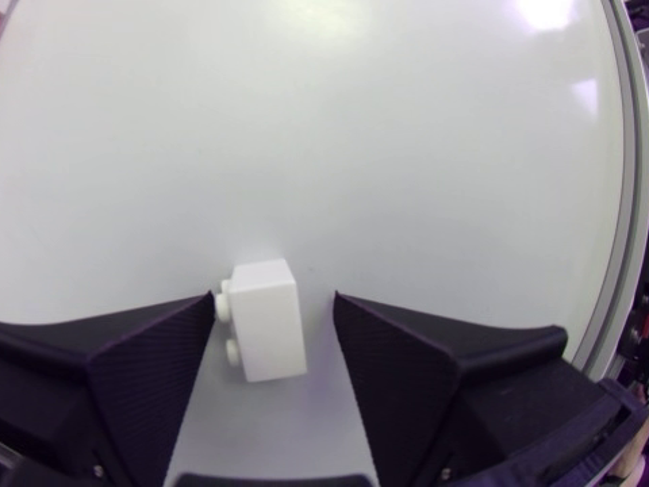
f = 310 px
If I'm looking through this camera, how far away is the spot at pixel <527, 242>?
(1) 14.4 cm (2) 7.4 cm (3) 27.9 cm (4) 3.8 cm
1
Find the distance between the spot at pixel <372, 203> and the camera.
(1) 5.8 cm (2) 11.8 cm
2
How much distance separates the camera from the spot at pixel <219, 19>?
(1) 9.3 cm (2) 5.0 cm (3) 17.4 cm
1
How far off is the spot at pixel <279, 429> from whoever took this picture?
(1) 21.2 cm (2) 35.6 cm (3) 7.5 cm (4) 12.6 cm
4
Work out how far the spot at pixel <469, 154> is from the camera's viewpoint.
(1) 7.6 cm (2) 12.6 cm
2
Estimate the camera's range to the spot at pixel <204, 384>.
(1) 11.4 cm (2) 6.8 cm
1
Quick one: depth of the spot at pixel <11, 175>?
(1) 12.8 cm (2) 7.9 cm
2
